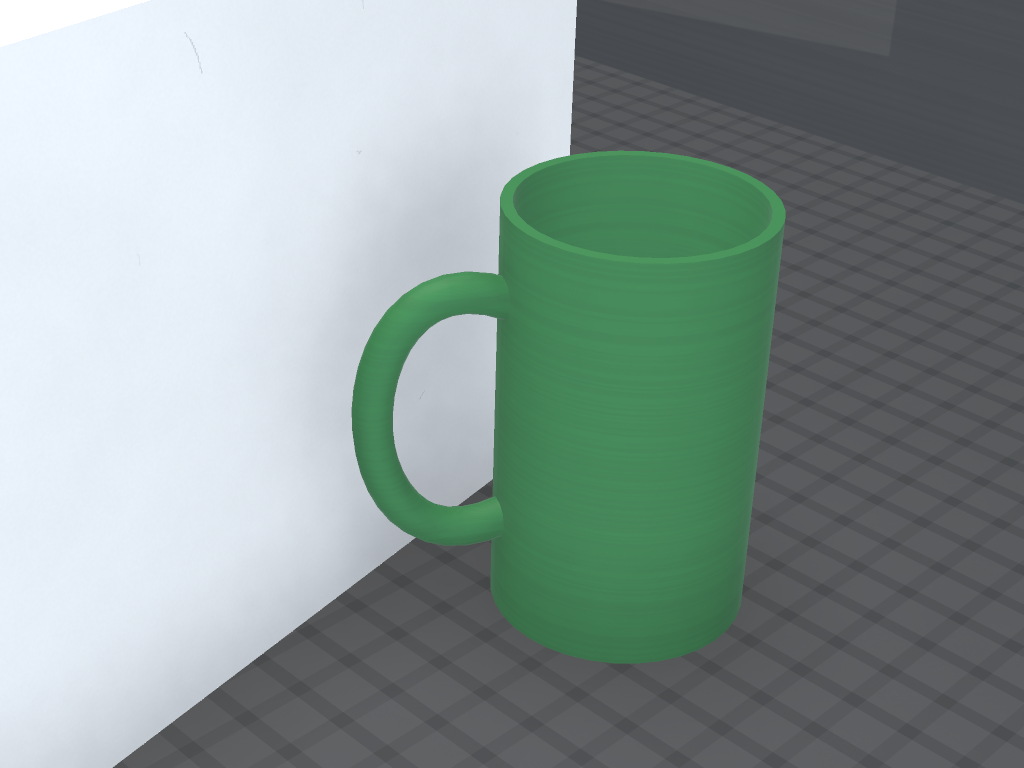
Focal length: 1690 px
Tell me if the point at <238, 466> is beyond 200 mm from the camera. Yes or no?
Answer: Yes
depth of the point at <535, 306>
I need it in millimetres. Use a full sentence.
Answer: Relative to the camera, the point at <535, 306> sits at a depth of 385 mm.
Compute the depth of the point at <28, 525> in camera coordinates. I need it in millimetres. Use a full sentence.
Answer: From where the picture was taken, the point at <28, 525> is about 337 mm away.
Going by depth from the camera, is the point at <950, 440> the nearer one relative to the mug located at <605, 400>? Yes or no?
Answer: No
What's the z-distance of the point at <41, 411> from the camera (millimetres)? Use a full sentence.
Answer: The range from the camera to the point at <41, 411> is 330 mm.
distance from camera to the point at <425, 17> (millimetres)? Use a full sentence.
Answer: The estimated depth of the point at <425, 17> from the camera is 398 mm.
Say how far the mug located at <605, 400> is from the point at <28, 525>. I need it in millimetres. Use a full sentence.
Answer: Taking depth into account, the mug located at <605, 400> and the point at <28, 525> are 129 mm apart.
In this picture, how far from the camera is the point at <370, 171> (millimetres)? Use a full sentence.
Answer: The camera is separated from the point at <370, 171> by 398 mm.
